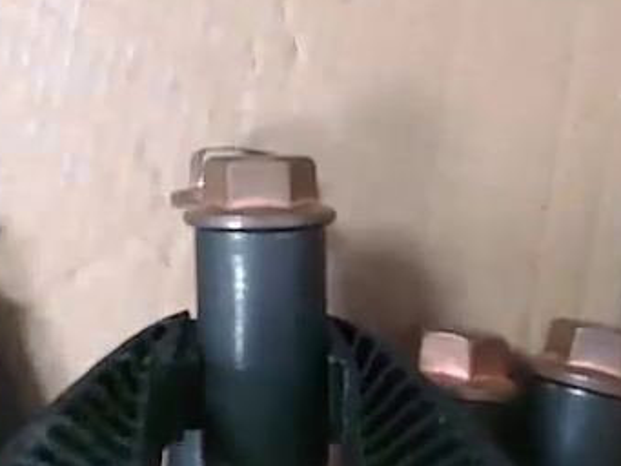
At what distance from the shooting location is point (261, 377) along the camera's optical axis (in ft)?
0.39

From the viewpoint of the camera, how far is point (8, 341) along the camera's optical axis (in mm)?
147

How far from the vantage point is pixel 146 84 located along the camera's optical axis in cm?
14.6

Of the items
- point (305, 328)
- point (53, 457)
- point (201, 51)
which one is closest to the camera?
point (53, 457)

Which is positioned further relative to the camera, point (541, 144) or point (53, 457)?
point (541, 144)

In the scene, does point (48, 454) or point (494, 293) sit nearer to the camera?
point (48, 454)

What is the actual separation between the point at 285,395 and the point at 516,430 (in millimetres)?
41

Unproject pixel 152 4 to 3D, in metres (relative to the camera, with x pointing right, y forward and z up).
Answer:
(-0.028, 0.145, 0.040)

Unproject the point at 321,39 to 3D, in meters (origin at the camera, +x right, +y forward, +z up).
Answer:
(0.002, 0.140, 0.033)

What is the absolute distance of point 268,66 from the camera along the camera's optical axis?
0.14 m

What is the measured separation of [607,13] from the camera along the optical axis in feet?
0.44

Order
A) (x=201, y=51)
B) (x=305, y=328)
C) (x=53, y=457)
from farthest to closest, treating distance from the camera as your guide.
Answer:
(x=201, y=51)
(x=305, y=328)
(x=53, y=457)

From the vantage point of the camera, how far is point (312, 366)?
12.1 cm

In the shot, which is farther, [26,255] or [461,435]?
[26,255]

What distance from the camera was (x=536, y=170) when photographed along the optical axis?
0.445 ft

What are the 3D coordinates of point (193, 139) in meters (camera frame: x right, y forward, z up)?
(-0.020, 0.145, 0.016)

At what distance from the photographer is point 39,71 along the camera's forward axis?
0.15 metres

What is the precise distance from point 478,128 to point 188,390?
0.206 ft

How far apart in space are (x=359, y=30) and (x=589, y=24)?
0.04 m

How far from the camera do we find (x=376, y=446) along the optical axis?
105mm

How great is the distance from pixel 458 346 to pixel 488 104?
0.131 feet

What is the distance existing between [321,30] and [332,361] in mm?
56
